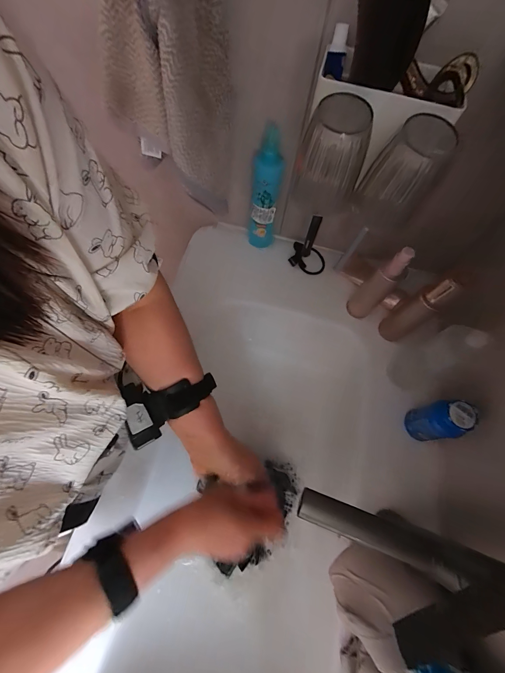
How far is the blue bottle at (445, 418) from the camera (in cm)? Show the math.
Edges: (404, 424), (478, 415)
True span ≈ 10.3 cm
Span in pixels = sqrt((478 - 404)^2 + (424 - 415)^2) = 75 px
Focal length ≈ 290 px
Depth = focal length * true span / span in pixels = 290 * 10.3 / 75 = 39.8 cm
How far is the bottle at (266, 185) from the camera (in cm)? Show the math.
Edges: (272, 122), (262, 248)
True span ≈ 20.8 cm
Span in pixels = sqrt((272 - 262)^2 + (248 - 122)^2) = 126 px
Depth = focal length * true span / span in pixels = 290 * 20.8 / 126 = 47.9 cm
